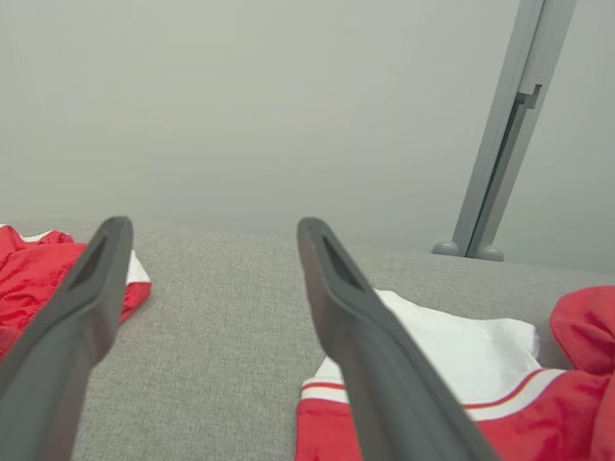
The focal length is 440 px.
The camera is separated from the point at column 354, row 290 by 0.084 meters.
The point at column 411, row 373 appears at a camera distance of 0.070 meters.
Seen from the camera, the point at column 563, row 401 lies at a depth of 0.260 meters.
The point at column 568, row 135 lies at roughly 0.689 meters from the camera.
